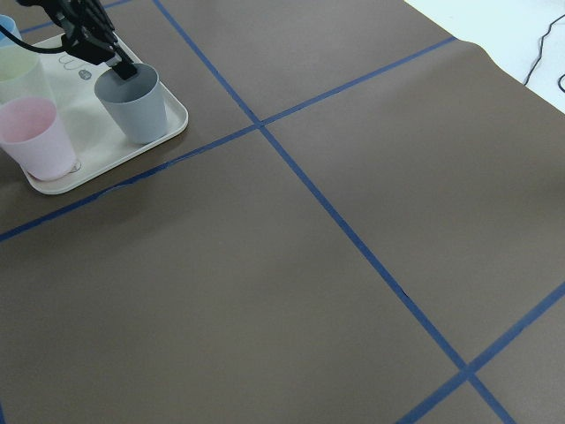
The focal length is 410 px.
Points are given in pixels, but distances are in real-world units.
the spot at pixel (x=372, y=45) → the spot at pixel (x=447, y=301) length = 45cm.
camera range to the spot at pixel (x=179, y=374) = 40cm.
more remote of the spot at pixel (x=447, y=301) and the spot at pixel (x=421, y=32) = The spot at pixel (x=421, y=32).
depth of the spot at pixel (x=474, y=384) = 40cm.
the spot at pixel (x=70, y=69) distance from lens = 64cm.
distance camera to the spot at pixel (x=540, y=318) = 43cm.
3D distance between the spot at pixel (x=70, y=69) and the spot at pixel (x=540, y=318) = 73cm.
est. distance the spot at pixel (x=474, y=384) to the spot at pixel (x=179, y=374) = 29cm.
